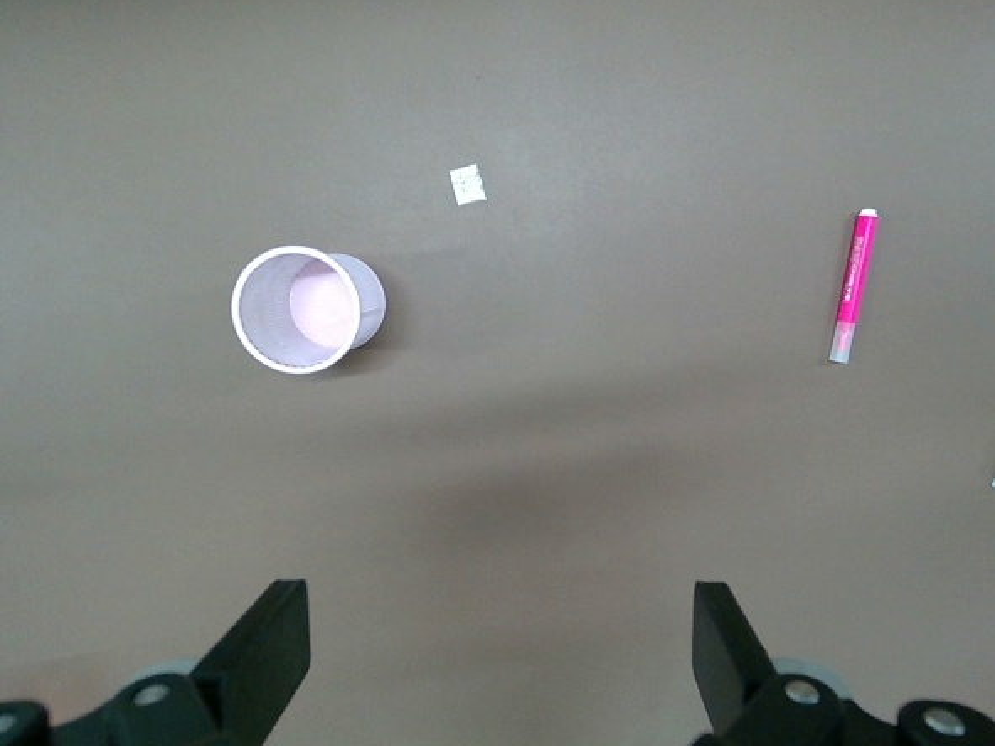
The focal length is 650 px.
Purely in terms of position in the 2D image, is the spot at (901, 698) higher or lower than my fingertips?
lower
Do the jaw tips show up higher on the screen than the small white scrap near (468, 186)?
no
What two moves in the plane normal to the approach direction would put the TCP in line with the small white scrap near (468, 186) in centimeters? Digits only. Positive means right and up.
[-5.2, 16.3]
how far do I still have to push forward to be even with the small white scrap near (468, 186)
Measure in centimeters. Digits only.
39.0
